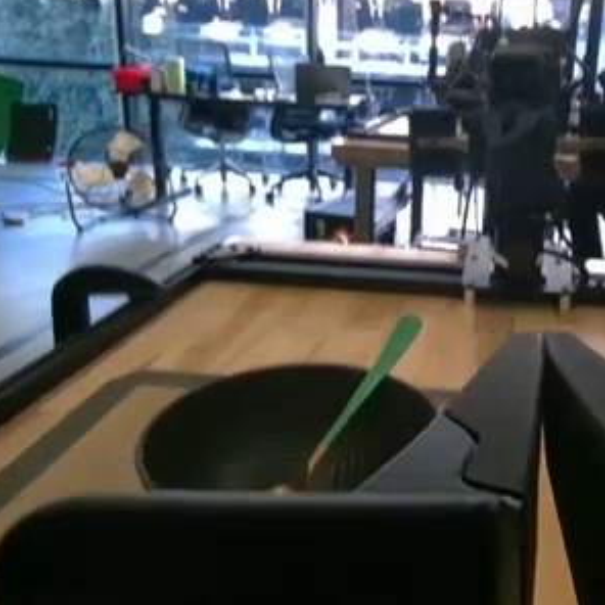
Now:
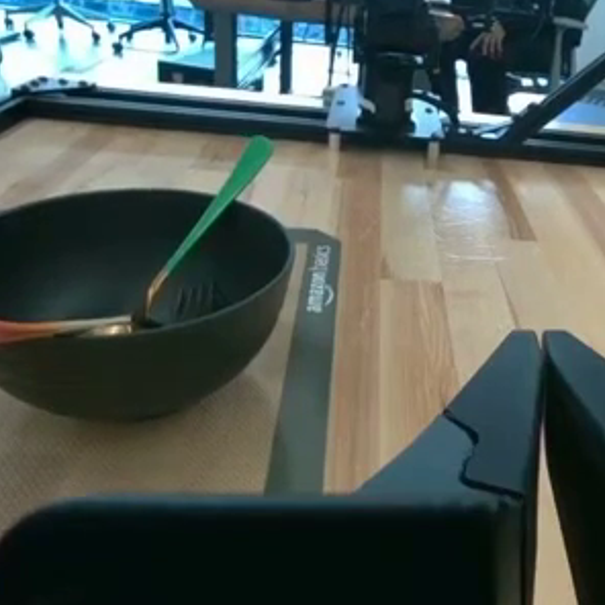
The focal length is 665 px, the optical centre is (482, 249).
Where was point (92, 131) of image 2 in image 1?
[256, 293]
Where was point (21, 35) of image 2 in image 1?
[192, 190]
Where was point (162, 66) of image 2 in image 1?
[308, 215]
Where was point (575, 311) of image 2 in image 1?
out of view
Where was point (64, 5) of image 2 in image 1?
[228, 161]
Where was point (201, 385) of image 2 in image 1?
hidden
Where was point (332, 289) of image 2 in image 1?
hidden
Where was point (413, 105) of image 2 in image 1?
[544, 259]
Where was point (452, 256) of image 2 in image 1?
hidden
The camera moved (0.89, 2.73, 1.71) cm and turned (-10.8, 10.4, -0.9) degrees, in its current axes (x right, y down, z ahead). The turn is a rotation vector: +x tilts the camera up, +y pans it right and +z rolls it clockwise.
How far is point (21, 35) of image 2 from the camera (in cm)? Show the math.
Same point in image 1: (192, 190)
Lens distortion: too large to triangulate
Depth ≈ 354.5 cm
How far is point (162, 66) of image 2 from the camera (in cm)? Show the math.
Same point in image 1: (308, 215)
Lens distortion: small
Corrected for the turn = (308, 215) rotated by (10.8, -10.4, 0.9) degrees = (165, 75)
Shift in y = 75 - 66 = 9 px, too small to triangulate
Depth ≈ 239.9 cm
